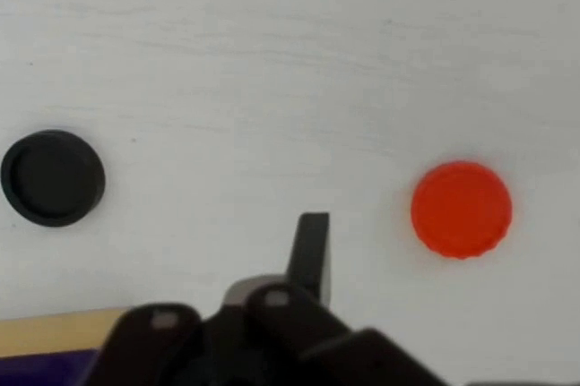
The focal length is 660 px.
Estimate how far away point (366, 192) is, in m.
0.214
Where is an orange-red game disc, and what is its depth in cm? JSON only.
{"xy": [461, 210], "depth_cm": 20.9}
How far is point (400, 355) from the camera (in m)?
0.093
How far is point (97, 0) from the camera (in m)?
0.204
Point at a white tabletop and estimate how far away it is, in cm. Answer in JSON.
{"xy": [238, 54], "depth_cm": 20.5}
